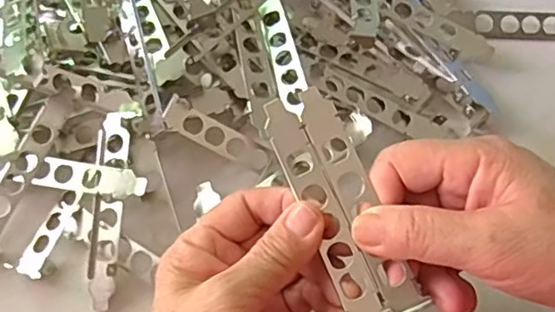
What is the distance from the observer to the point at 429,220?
27.0 centimetres

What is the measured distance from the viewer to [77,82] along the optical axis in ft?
1.270

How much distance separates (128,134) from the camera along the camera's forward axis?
0.375m

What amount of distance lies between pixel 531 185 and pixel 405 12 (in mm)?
209

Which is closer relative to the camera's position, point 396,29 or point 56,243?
point 56,243

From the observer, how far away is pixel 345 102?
40.2cm

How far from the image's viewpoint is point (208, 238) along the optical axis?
0.999ft

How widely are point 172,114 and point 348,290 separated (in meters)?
0.167

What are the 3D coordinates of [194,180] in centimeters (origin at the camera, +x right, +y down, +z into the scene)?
(-5.3, 1.6, 39.0)

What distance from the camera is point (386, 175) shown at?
0.963ft

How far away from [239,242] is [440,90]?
0.189m

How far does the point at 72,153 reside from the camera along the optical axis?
0.388 meters

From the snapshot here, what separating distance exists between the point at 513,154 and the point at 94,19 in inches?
10.82

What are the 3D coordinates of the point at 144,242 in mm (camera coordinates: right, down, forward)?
(-80, 51, 361)

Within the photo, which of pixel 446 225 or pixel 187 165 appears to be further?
pixel 187 165

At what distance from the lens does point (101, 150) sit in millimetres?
373

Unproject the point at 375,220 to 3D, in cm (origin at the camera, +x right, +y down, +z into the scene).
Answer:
(4.6, 3.0, 28.6)

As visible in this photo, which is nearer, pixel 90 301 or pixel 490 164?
pixel 490 164

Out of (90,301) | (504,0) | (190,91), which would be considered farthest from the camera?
(504,0)

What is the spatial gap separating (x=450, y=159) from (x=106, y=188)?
0.199 m

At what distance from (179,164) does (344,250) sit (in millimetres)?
143

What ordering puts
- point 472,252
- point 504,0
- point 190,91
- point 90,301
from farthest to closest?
point 504,0 > point 190,91 > point 90,301 > point 472,252

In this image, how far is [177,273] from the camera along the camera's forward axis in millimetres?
294
